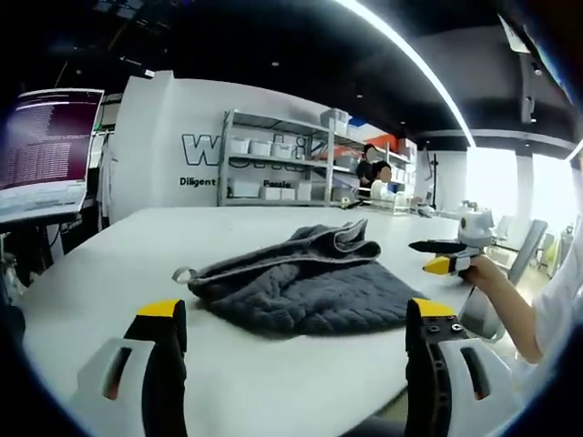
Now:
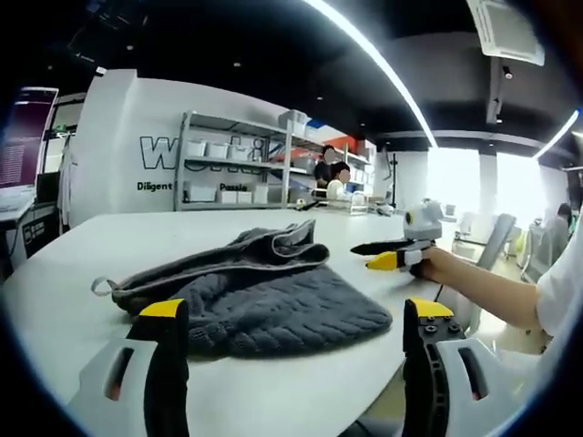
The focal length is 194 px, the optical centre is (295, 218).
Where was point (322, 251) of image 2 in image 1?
[374, 248]
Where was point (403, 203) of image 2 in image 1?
[442, 204]
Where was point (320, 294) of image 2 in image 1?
[375, 284]
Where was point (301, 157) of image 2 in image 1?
[344, 156]
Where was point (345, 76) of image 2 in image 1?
[383, 74]
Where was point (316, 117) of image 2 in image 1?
[356, 116]
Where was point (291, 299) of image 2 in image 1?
[353, 287]
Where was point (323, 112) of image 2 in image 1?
[364, 110]
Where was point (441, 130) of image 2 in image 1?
[479, 129]
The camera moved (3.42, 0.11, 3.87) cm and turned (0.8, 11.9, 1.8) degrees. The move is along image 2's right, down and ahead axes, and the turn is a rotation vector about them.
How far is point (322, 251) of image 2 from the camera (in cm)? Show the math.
In image 1: (374, 248)
Lens distortion: too large to triangulate
Depth: about 35.0 cm
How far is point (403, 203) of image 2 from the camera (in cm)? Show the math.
In image 1: (442, 204)
Lens distortion: too large to triangulate
Depth: about 520.5 cm
